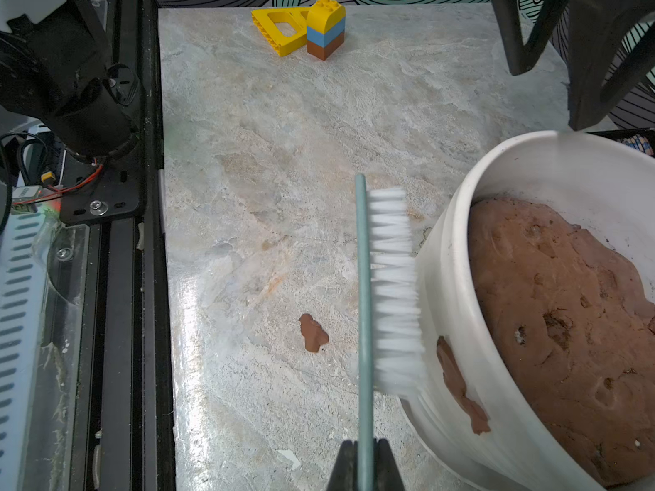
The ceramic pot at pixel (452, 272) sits 114mm from the camera.
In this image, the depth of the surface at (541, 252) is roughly 159mm.
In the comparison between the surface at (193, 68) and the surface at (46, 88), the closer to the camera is the surface at (46, 88).
